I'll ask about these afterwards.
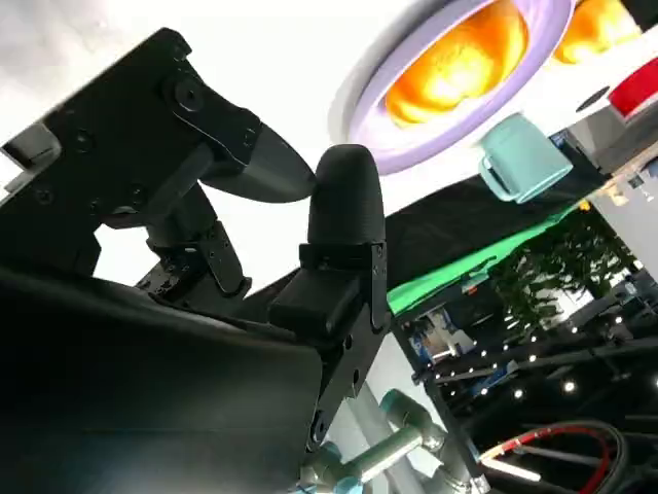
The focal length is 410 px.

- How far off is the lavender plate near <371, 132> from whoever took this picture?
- about 13.1 in
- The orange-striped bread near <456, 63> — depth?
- about 9.7 in
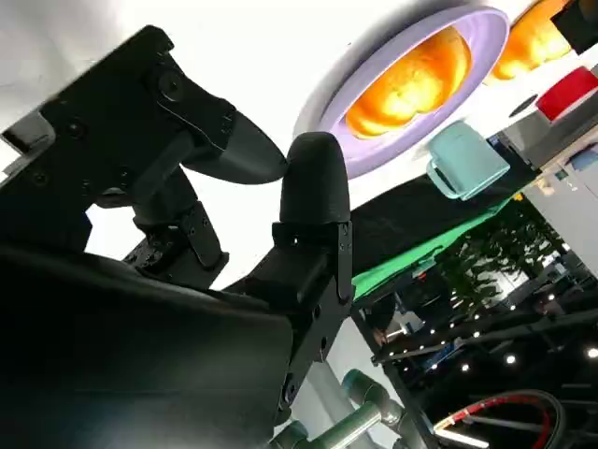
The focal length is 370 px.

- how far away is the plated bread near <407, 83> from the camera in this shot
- about 9.8 in
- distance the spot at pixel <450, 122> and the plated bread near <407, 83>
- about 11.7 in
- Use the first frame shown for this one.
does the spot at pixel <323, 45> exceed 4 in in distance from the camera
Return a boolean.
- true
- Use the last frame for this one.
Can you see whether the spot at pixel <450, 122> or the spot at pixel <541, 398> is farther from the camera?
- the spot at pixel <541, 398>
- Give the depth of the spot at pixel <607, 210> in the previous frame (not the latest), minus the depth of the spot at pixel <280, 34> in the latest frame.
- 93.8 in
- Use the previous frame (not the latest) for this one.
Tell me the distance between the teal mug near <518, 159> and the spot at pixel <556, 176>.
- about 2.0 in
